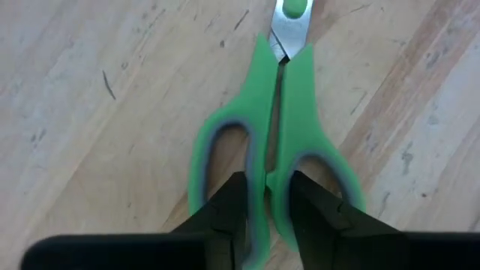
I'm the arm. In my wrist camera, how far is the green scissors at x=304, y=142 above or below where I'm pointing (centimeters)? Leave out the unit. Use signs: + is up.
2.1
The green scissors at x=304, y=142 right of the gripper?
Yes
